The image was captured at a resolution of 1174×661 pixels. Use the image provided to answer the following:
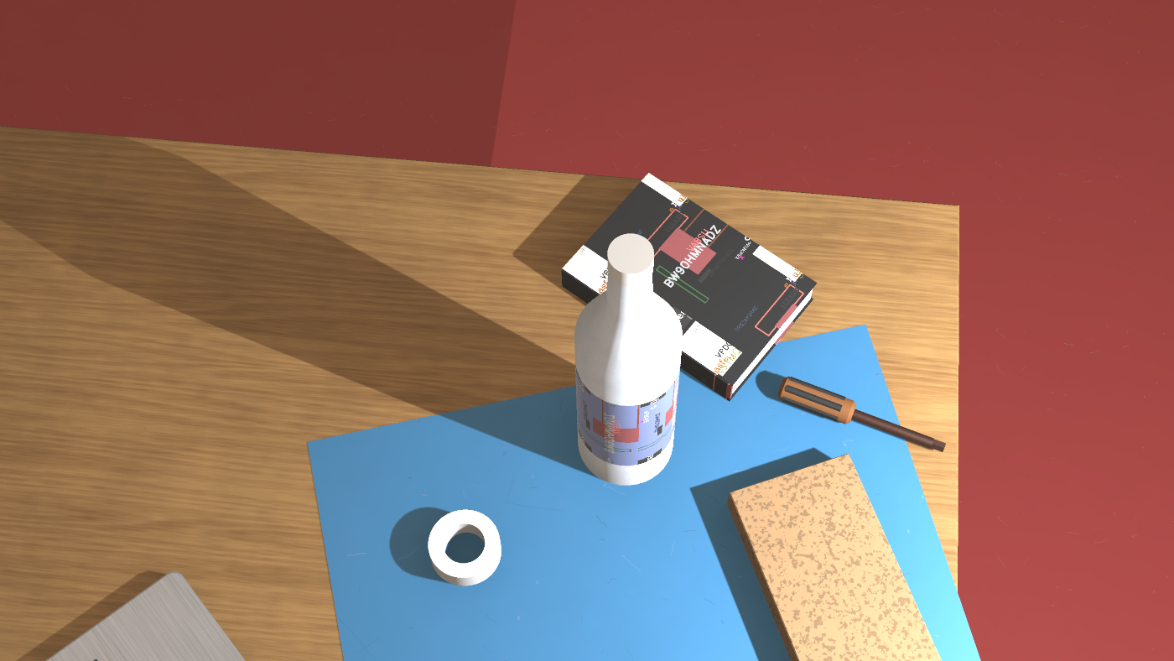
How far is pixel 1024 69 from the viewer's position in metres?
2.541

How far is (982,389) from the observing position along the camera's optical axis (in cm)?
230.2

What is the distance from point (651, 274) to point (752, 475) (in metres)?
0.299

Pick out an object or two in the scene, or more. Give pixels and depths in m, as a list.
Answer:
- bottle (627, 370): 1.176 m

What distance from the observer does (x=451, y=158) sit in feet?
8.130

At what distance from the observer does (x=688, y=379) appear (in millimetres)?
1391

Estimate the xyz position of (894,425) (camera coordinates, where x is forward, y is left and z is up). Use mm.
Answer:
(1355, -243, -75)

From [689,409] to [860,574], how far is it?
0.639 ft

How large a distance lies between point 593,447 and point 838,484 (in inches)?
7.54

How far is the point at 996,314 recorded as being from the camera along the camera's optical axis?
235.4 cm

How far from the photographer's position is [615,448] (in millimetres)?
1287

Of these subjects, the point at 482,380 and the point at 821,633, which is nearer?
the point at 821,633

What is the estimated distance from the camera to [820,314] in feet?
4.651

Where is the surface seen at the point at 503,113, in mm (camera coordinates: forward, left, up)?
(2513, 122, 318)

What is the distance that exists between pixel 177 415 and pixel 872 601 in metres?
0.569

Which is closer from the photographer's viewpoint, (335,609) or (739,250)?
(335,609)

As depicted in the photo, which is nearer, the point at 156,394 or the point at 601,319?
the point at 601,319

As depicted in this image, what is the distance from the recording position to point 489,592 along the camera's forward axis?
1.310m
